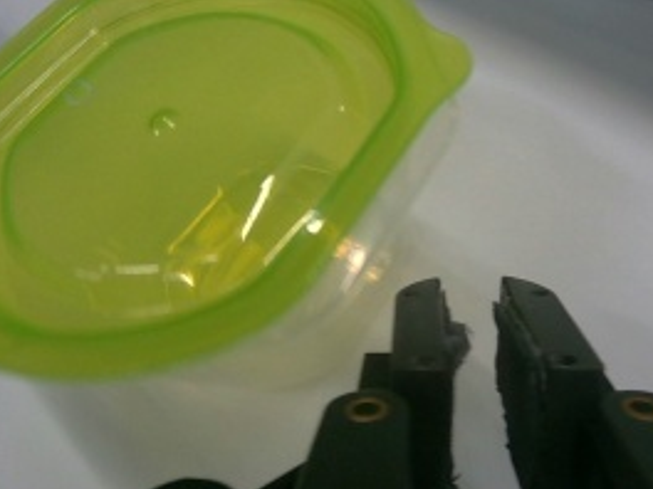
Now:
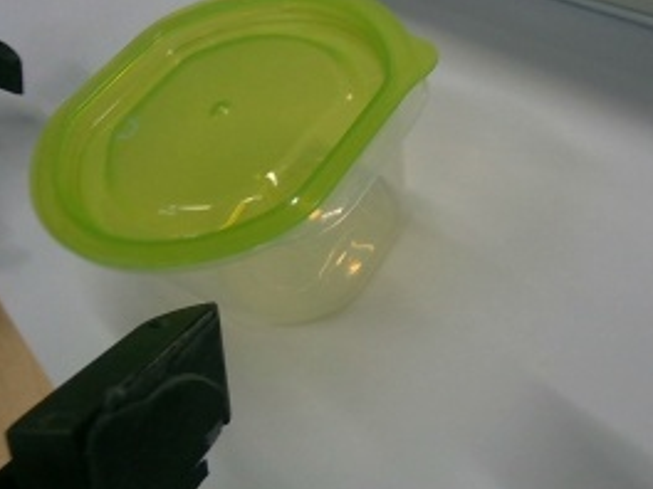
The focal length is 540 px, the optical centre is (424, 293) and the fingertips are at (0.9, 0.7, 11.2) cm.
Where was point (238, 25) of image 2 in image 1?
out of view
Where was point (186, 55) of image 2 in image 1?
[115, 37]
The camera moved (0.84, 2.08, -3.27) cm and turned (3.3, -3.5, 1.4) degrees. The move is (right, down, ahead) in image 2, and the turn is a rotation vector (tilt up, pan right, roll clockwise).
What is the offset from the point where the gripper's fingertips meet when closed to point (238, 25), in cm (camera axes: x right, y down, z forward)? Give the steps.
Match in image 1: out of view, so can't triangulate
Depth by eye ≈ 16.6 cm
Right of the camera = (x - centre x) × depth / focal length = (238 - 424) × 16.6 / 540 = -5.7 cm
Down from the camera = (y - centre y) × depth / focal length = (25 - 293) × 16.6 / 540 = -8.2 cm
Offset = (right, down, depth) - fingertips = (-5.7, -8.2, 16.6) - (0.9, 0.7, 11.2) = (-6.6, -8.9, 5.4) cm
Between the fingers? no
